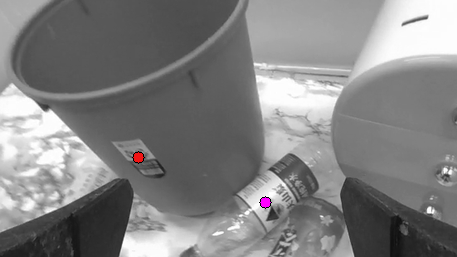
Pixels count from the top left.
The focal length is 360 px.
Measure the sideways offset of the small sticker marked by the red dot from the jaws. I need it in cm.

Left: 10 centimetres.

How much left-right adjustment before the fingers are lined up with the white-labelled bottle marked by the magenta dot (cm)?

Right: 3 centimetres.

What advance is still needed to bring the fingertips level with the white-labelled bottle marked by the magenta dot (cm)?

14 centimetres.

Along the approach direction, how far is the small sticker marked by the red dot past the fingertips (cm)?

14 centimetres.

